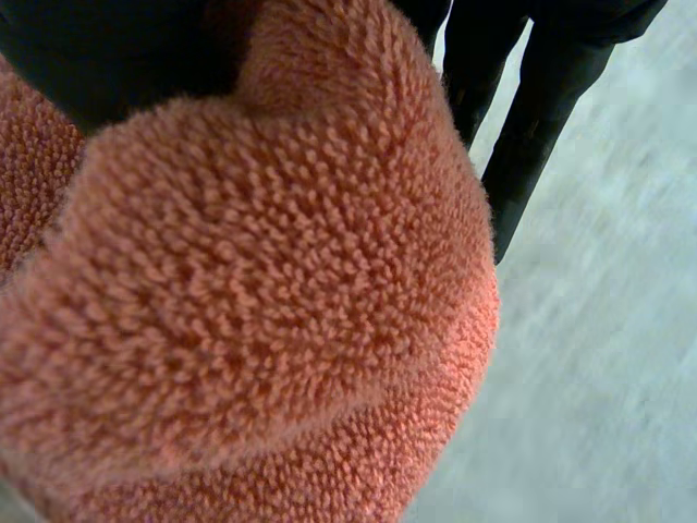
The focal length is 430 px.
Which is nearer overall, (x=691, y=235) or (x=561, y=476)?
(x=561, y=476)

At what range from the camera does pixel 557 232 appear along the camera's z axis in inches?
22.15

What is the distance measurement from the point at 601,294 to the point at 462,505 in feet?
1.04

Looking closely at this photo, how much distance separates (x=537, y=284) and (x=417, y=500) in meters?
0.29

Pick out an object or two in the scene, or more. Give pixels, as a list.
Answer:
- plain coral-orange fuzzy terry cloth [273,306]
- orange towel [252,295]

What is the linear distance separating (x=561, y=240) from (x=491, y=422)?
0.25m

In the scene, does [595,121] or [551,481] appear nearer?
[551,481]

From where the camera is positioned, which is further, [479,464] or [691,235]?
[691,235]

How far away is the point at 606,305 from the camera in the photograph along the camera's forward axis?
55.3 cm

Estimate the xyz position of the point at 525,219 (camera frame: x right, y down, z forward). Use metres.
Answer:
(0.237, -0.050, 0.560)

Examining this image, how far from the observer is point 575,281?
55.2 cm

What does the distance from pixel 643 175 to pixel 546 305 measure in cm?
26.0

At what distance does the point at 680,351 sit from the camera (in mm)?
558

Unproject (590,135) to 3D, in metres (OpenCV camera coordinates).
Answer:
(0.351, -0.175, 0.608)

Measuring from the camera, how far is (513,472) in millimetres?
486

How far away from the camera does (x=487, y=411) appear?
49.5 centimetres

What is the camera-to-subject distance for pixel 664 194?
1.999 ft

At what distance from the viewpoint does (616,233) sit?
1.904ft
